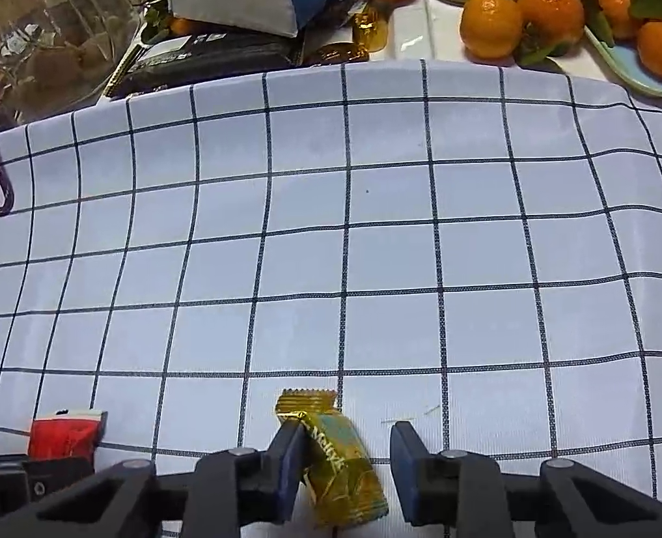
Quick one: depth of point (x=94, y=434)? Use a full sentence.
Answer: The camera depth at point (x=94, y=434) is 196 millimetres.
distance camera point (x=513, y=133)
Use a full sentence.
Answer: Point (x=513, y=133) has a depth from the camera of 231 millimetres.
How far is point (x=314, y=273) from me, looking through this camera? Use a full sentence.
Answer: The camera depth at point (x=314, y=273) is 218 millimetres.
Compare point (x=251, y=216) with point (x=189, y=432): which one is closer to the camera? Use a full sentence.
Answer: In the comparison between point (x=251, y=216) and point (x=189, y=432), the closer to the camera is point (x=189, y=432).
Tell me the distance from the viewpoint to point (x=526, y=135). Use a full sentence.
Answer: Seen from the camera, point (x=526, y=135) lies at a depth of 230 millimetres.
How far off is point (x=646, y=217) from whoever took this picture? Use a full sentence.
Answer: The estimated depth of point (x=646, y=217) from the camera is 192 millimetres.
